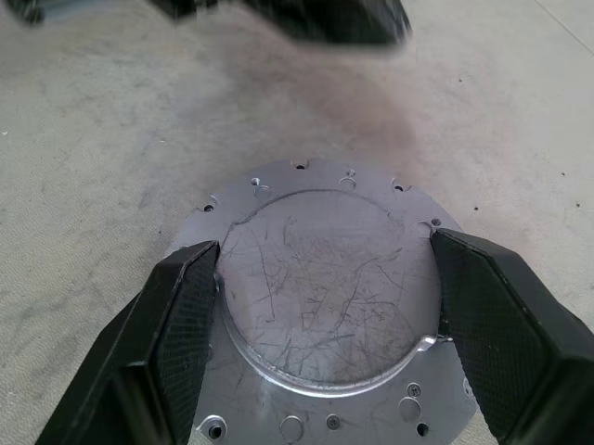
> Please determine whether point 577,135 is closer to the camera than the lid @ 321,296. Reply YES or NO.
NO.
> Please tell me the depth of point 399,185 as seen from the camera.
11.7cm, roughly.
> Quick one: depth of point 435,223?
About 11.1cm from the camera.
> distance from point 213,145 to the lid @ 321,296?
Roughly 9.9cm.
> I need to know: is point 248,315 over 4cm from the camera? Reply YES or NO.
YES.
